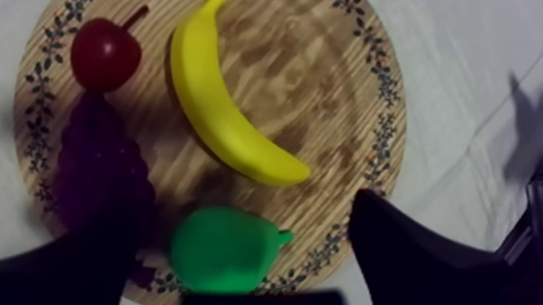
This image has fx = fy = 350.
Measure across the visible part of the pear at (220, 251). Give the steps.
Real size ≈ 7.0 cm
Endpoints: (176, 230), (266, 273)
Apparent size = √((266 − 176)² + (273 − 230)²) = 100 px
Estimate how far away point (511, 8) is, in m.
0.344
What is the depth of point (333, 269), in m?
0.288
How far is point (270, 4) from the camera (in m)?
0.272
